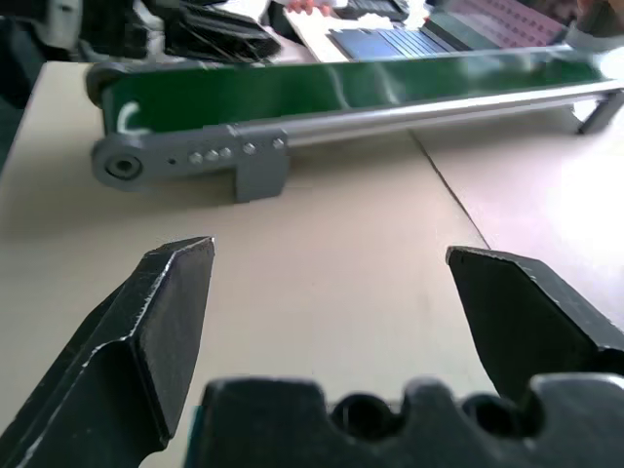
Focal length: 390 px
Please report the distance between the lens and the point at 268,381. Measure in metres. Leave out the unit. 0.051
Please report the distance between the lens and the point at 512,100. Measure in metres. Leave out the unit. 0.380
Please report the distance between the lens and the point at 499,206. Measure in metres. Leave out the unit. 0.368
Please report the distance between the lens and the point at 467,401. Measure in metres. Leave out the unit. 0.049
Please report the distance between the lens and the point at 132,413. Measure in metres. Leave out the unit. 0.062
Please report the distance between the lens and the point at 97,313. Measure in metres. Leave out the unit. 0.063
